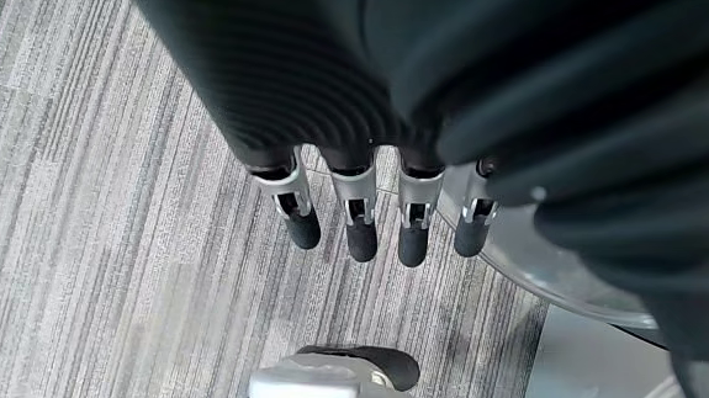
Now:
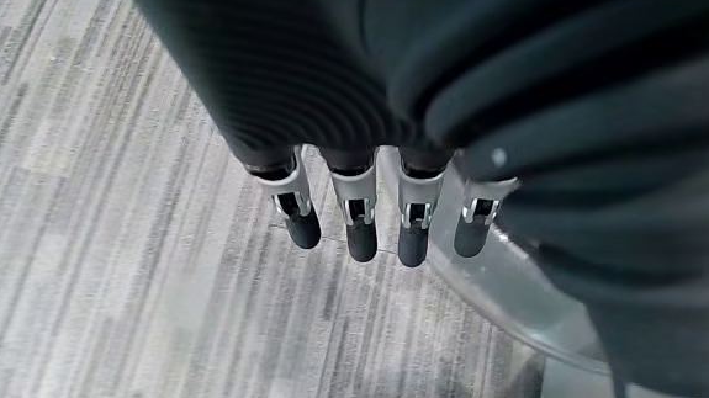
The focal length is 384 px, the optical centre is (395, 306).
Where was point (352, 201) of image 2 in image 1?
on the gripper
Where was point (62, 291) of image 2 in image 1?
[57, 221]
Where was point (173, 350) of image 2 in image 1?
[172, 286]
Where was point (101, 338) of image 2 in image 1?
[100, 271]
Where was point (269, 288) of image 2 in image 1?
[268, 227]
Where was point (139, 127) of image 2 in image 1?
[128, 44]
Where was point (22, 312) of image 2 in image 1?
[20, 242]
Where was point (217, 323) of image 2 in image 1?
[216, 261]
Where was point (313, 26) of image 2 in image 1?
on the gripper
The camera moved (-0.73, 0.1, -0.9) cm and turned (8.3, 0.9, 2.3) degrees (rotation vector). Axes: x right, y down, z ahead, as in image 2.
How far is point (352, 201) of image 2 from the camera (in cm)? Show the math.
In image 1: it moves with the camera, so can't triangulate
Estimated depth ≈ 17.4 cm
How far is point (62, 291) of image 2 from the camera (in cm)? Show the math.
In image 1: (57, 221)
Lens distortion: small
Corrected for the turn = (57, 221) rotated by (-8.3, -0.9, -2.3) degrees = (51, 291)
Disparity in x = 51 − 62 = -11 px
Pixels from centre = 51 − 395 = -344 px
Depth = (focal length × move right − pixels from centre × move ahead) ÷ disparity = (384 × (-0.73) − (-344) × (-0.9)) ÷ (-11) = (-280.32 − 309.6) ÷ (-11) = -589.92 ÷ (-11) = 53.6 cm
